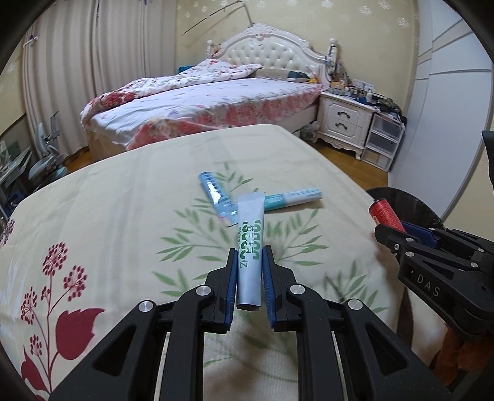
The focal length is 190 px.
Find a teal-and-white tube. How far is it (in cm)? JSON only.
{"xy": [249, 205], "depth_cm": 14.4}
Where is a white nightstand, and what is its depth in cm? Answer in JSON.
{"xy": [343, 118], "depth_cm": 146.0}
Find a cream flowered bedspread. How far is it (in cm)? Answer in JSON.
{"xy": [127, 230], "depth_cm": 18.0}
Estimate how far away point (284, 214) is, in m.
0.202
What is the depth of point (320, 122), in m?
1.613
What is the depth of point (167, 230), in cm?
18.3
